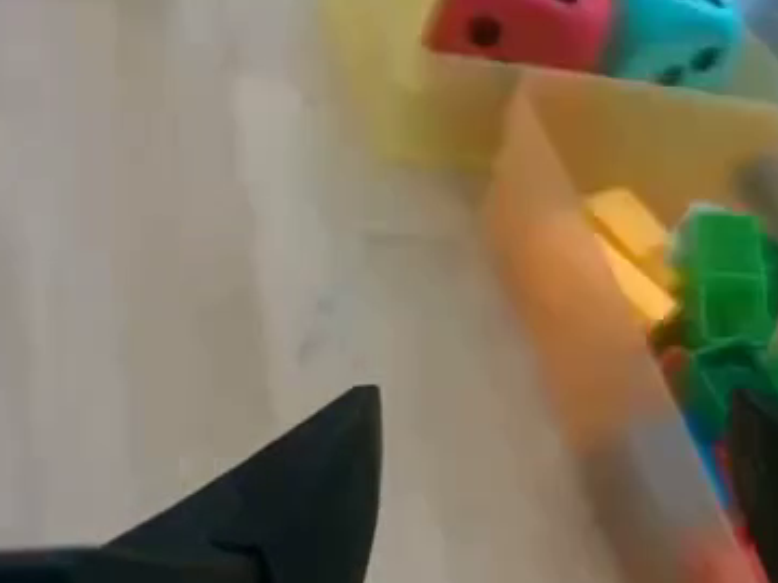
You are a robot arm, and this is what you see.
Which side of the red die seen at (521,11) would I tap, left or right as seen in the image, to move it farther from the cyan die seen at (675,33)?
Right

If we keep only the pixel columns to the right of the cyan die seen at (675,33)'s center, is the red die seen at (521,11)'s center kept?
No

